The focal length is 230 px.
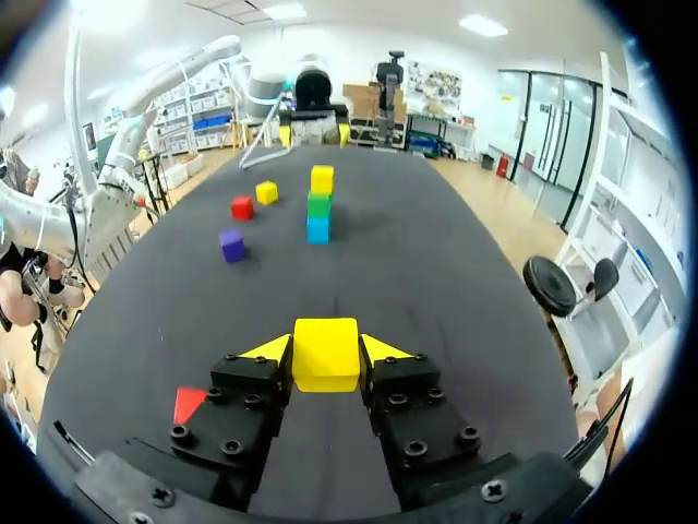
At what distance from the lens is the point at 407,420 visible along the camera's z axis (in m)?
0.054

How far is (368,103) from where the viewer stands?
3.297 meters

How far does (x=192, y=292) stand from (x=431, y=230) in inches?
14.81

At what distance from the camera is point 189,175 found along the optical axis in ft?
8.978

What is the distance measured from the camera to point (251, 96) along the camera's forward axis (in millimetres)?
465

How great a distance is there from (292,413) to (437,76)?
5.064m

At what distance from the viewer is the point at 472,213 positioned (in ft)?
1.424

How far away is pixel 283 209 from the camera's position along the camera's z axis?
40.9 cm

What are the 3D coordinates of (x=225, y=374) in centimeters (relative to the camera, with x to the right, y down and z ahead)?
(-3.8, 4.2, 6.6)

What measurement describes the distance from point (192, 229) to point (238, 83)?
51.6 centimetres

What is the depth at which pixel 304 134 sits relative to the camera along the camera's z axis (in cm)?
377.3

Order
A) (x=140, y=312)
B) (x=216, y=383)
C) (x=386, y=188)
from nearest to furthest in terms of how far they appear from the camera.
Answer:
(x=216, y=383)
(x=140, y=312)
(x=386, y=188)

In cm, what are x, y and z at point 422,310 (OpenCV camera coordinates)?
(9.9, 6.4, 24.1)

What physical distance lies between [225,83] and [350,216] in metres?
4.781

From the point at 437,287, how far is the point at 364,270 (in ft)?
0.319

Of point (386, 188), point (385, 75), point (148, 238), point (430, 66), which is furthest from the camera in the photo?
point (430, 66)

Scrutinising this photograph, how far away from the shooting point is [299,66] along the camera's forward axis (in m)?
0.435

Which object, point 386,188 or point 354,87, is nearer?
point 386,188

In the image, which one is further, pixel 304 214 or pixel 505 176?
pixel 505 176

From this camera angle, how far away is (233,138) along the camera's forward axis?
367.1cm

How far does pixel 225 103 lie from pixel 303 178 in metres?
4.532

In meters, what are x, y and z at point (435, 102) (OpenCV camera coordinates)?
(1.995, -2.987, 3.494)
